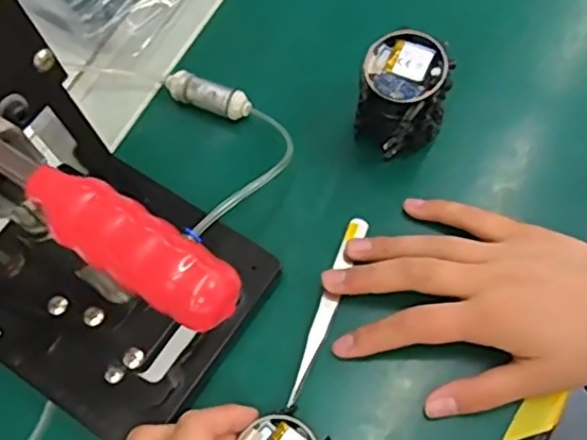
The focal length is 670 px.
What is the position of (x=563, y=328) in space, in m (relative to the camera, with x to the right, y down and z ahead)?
(0.134, 0.054, 0.328)

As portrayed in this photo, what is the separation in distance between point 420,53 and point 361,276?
0.415 feet

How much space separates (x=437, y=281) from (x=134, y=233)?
0.699ft

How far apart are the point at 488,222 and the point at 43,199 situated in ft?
0.873

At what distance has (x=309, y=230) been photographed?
39.9cm

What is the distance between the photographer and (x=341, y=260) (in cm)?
38.7

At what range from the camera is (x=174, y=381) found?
1.145ft

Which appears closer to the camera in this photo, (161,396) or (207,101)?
(161,396)

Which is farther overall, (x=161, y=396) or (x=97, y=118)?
(x=97, y=118)

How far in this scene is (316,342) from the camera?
36.4cm

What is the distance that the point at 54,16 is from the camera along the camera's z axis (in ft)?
1.355

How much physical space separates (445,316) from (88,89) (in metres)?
0.274

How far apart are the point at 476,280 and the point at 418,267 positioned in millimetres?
31

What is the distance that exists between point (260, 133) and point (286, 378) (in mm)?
160

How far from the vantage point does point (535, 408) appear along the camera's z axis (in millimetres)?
341

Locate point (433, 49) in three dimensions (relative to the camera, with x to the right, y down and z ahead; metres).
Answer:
(0.077, -0.093, 0.372)

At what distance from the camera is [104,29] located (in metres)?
0.436

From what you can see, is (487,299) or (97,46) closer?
(487,299)

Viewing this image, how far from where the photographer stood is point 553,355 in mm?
329

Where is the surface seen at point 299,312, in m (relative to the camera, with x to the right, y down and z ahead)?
(0.003, 0.052, 0.372)

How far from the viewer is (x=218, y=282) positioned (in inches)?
6.47
